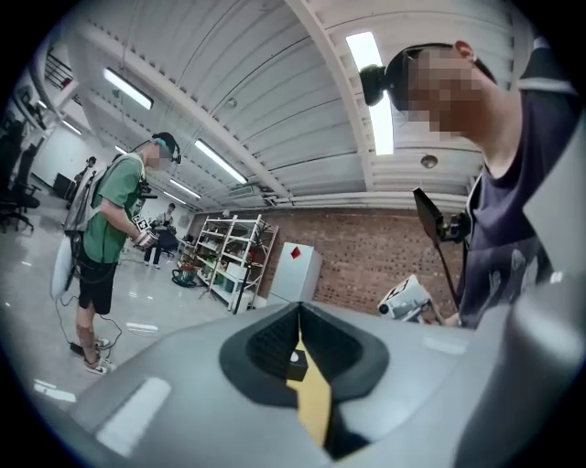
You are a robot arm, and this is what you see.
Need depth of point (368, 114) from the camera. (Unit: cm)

roughly 117.1 centimetres

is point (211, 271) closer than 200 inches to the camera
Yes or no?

yes

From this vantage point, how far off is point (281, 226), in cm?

roughly 322.9 centimetres

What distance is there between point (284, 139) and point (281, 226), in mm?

roughly 1868 millimetres

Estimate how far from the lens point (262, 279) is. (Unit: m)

roughly 2.903 metres

